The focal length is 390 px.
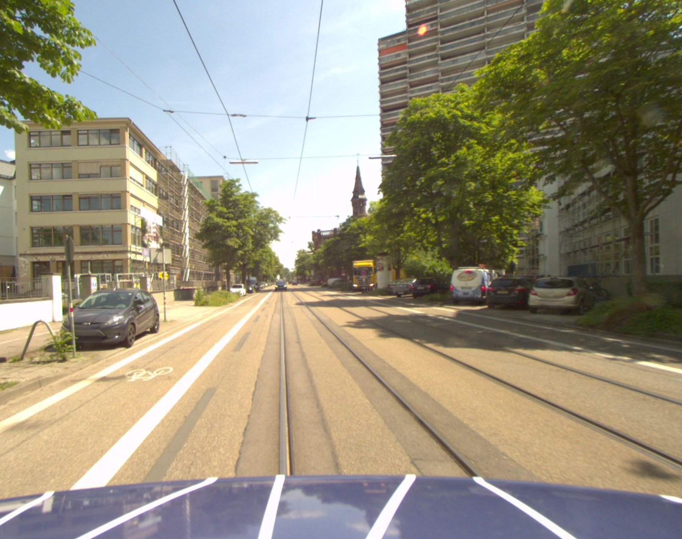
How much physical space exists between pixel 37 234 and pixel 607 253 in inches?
2201

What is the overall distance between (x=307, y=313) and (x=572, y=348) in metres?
12.1

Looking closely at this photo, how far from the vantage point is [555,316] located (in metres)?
17.0

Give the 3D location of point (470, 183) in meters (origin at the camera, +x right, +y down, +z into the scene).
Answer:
(6.89, -4.73, 23.12)

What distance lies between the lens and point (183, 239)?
65368mm

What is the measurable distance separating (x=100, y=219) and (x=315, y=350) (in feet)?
143

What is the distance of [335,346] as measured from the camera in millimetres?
9775

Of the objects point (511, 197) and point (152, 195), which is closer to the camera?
point (511, 197)

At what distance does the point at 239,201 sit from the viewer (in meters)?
35.4

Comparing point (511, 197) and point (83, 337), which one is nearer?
point (83, 337)

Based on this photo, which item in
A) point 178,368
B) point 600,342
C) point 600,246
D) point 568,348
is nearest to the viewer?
point 178,368

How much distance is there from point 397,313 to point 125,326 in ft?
41.4

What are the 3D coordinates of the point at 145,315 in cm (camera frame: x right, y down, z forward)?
(-556, 128, 1004)

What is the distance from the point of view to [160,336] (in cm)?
1158

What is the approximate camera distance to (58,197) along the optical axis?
1652 inches

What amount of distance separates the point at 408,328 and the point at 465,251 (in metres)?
20.0

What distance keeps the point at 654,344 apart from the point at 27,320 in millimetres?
18036

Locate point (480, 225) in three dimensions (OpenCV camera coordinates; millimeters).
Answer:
(8454, -2715, 26372)

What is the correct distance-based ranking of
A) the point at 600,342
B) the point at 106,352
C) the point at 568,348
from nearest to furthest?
the point at 106,352 < the point at 568,348 < the point at 600,342

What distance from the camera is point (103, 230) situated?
4195 centimetres

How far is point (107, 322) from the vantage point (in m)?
8.51

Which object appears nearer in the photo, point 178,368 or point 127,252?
point 178,368

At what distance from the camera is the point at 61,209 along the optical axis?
42.9 meters
